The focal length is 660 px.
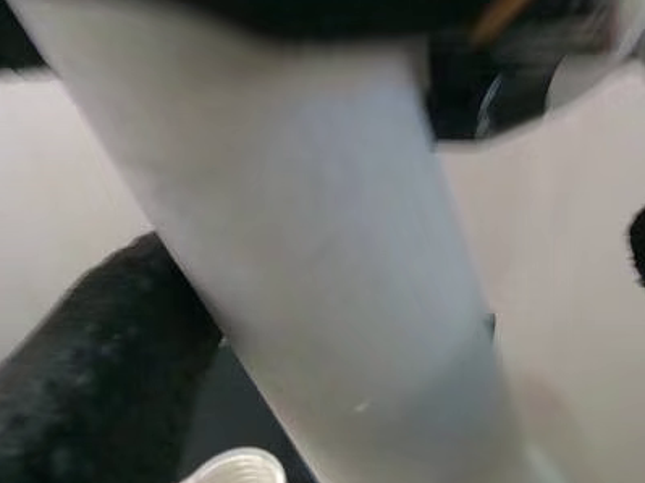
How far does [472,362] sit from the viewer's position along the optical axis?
0.301 ft

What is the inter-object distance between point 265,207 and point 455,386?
38mm

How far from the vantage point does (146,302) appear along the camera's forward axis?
8.0cm

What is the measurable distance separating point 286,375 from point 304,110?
36 mm

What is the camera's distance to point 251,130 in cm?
6.8

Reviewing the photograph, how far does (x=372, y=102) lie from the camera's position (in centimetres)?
7.2

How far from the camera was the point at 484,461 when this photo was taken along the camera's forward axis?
3.93 inches

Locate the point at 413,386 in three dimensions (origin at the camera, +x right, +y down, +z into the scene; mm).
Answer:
(11, 18, 84)

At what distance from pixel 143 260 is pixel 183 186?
1.7cm

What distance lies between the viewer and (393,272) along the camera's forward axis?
0.252 feet

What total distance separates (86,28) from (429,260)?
1.76 inches

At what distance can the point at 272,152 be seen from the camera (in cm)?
7.0

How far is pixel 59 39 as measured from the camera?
6.4cm

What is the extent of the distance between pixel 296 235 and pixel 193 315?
0.77 inches

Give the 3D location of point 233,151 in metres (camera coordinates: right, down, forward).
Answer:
(-0.009, -0.009, 0.069)

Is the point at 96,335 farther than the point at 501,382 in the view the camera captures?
No

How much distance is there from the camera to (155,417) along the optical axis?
0.07 m

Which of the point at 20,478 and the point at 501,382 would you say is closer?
the point at 20,478

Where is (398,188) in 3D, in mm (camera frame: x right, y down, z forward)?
(9, -6, 76)
